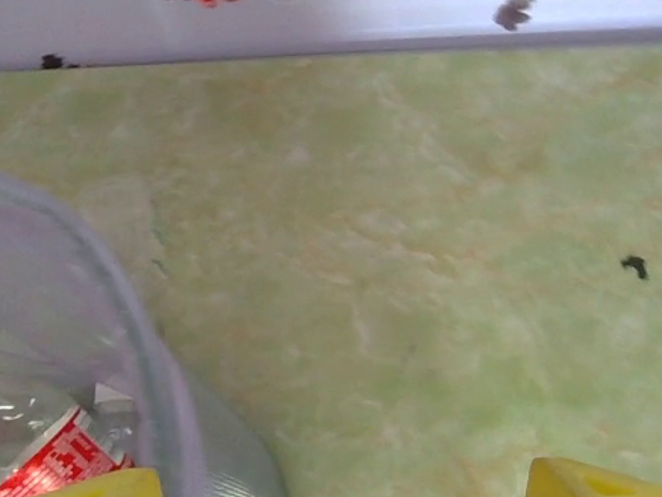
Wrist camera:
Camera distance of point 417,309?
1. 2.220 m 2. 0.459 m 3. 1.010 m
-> 2
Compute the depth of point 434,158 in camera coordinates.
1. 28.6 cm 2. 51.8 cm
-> 2
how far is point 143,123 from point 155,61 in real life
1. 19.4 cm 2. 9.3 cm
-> 2
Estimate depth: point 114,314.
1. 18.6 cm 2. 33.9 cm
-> 1
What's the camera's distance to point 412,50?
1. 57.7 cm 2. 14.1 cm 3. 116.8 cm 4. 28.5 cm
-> 1
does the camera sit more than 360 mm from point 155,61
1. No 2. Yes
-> 2
